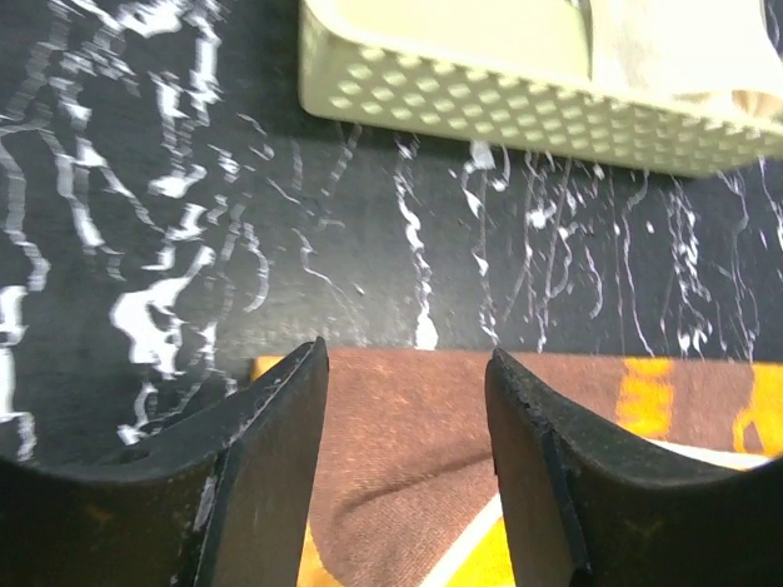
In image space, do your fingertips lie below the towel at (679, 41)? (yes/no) Yes.
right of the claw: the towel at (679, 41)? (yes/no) yes
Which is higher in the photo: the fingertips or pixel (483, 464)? The fingertips.
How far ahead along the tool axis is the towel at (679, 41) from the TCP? Roughly 0.210 m.
